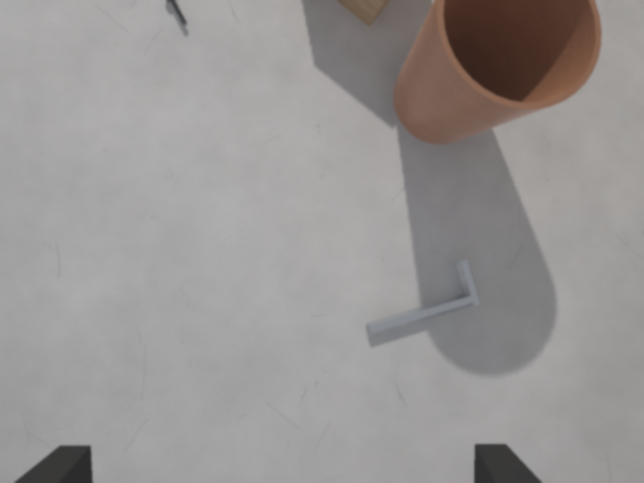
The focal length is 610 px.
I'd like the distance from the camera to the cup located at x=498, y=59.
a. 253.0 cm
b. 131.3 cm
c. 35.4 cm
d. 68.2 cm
c
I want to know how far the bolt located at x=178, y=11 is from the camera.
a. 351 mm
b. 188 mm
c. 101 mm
a
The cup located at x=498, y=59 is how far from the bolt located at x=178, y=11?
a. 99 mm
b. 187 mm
b
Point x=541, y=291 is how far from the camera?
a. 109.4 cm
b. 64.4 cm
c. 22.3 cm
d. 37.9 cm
d
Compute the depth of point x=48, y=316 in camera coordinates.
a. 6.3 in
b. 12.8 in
b
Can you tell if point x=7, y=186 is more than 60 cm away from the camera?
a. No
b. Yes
a
